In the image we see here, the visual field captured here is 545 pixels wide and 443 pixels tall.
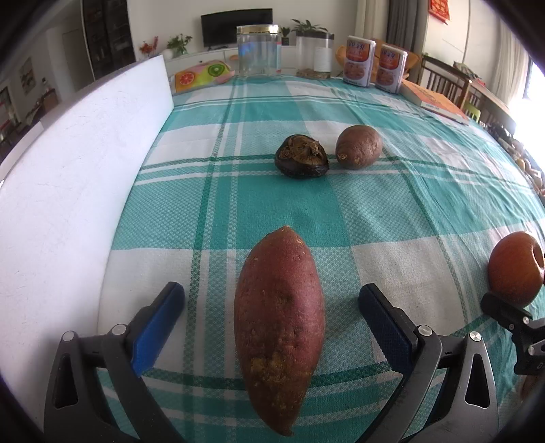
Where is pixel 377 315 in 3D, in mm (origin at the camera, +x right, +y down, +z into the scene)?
(51, 43, 84)

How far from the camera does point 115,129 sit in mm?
131

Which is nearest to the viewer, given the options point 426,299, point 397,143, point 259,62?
point 426,299

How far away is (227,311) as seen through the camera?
0.105m

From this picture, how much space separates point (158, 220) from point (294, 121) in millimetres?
189

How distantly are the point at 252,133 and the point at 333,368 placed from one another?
0.724 feet

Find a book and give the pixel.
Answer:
(439, 102)

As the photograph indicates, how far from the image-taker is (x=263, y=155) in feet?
0.610

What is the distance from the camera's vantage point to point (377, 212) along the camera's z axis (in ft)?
0.475

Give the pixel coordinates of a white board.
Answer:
(75, 191)

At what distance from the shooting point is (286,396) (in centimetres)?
6.0

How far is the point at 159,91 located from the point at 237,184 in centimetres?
20.4

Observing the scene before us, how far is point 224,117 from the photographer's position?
0.796 ft

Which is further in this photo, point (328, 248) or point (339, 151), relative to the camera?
point (339, 151)

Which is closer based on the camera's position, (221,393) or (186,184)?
(221,393)

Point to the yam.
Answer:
[279,337]

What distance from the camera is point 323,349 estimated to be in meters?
0.093

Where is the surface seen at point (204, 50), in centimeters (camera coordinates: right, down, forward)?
(-81.5, -218.9, 185.9)

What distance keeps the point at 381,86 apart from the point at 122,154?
52.1cm

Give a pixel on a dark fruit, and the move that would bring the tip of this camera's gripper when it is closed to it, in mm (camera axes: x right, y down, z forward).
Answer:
(301, 160), offset (24, -84, 21)

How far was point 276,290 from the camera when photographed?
7.6 cm
